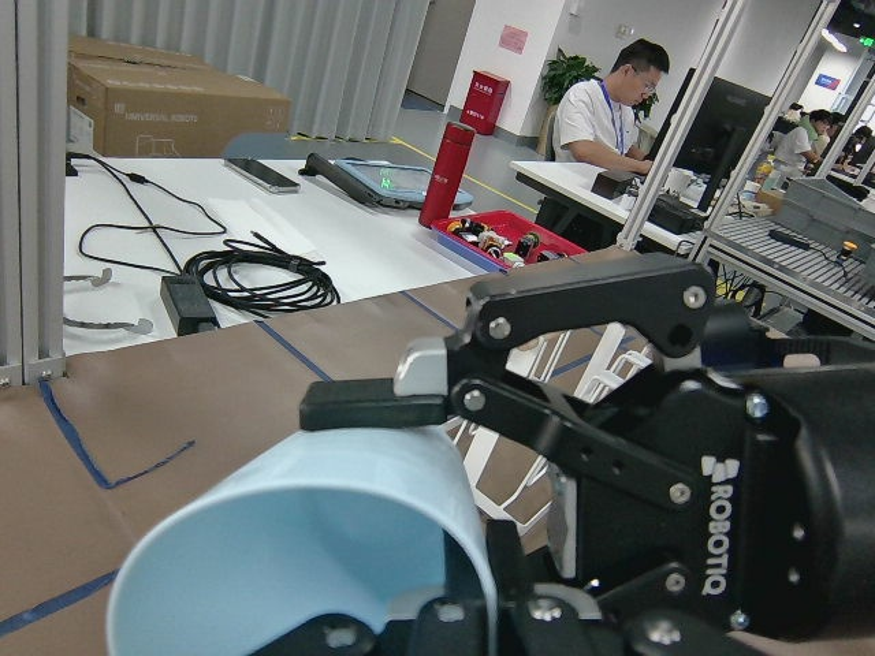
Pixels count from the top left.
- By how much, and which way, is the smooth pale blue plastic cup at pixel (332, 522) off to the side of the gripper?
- 4.3 centimetres to the left
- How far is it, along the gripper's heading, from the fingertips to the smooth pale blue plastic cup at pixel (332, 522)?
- about 2.0 centimetres
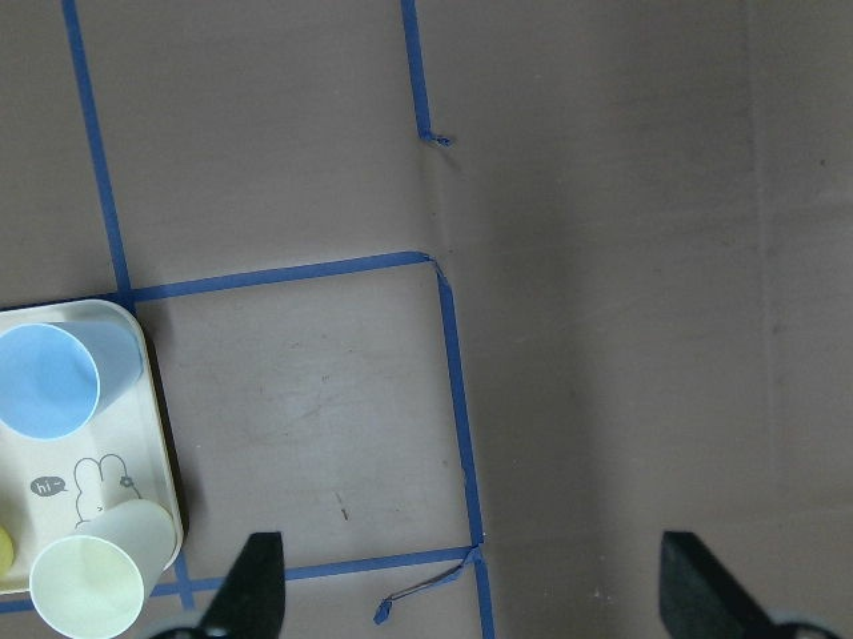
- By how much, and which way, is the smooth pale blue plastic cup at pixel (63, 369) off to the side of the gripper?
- 28.7 centimetres to the left
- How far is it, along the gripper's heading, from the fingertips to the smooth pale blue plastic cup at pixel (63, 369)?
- about 29.6 centimetres
